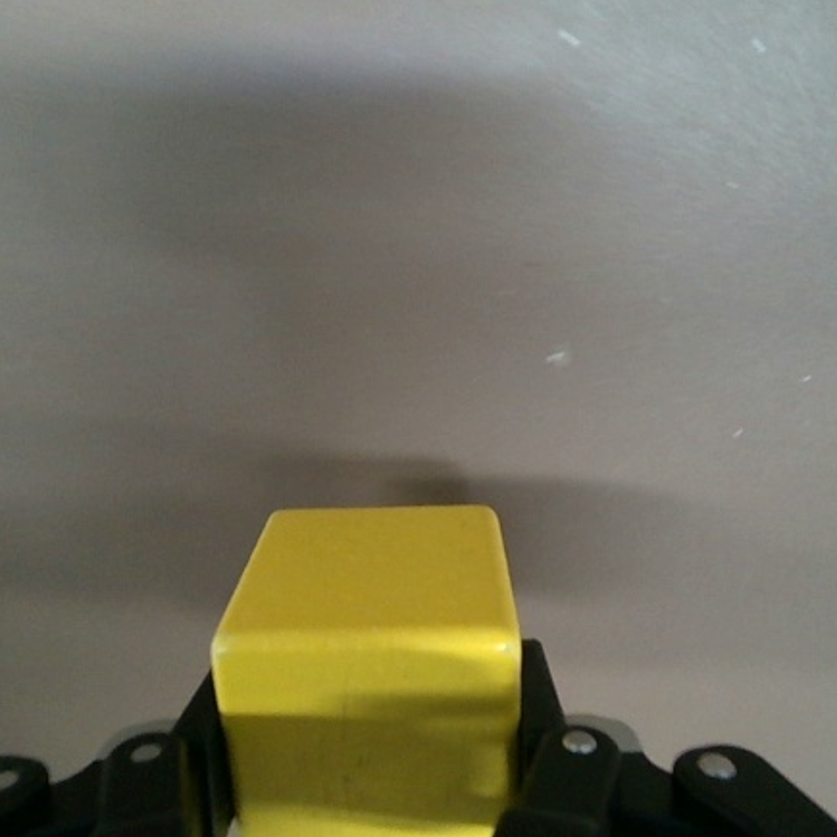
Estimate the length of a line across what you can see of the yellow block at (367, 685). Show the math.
True size ≈ 5.0 cm
Opposite edges: (216, 685), (518, 685)
Size in the image = 518 − 216 = 302 px
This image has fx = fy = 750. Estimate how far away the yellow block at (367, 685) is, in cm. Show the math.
Distance = focal length × true size / size in the image = 750 × 5.0 / 302 = 12.4 cm
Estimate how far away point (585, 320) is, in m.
0.174
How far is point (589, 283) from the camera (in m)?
0.171
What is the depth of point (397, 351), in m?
0.180
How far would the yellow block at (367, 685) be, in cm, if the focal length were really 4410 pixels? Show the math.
Distance = focal length × true size / size in the image = 4410 × 5.0 / 302 = 73.0 cm
